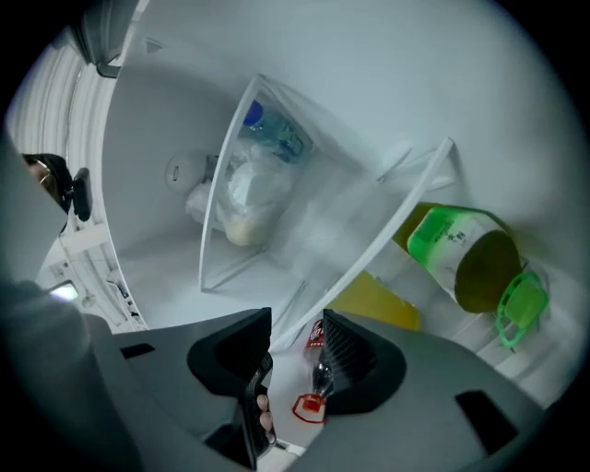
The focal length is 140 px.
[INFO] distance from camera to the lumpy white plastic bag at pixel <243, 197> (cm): 24.8
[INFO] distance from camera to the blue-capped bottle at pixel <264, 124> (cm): 18.5
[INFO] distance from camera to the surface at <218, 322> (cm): 6.6
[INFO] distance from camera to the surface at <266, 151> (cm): 22.2
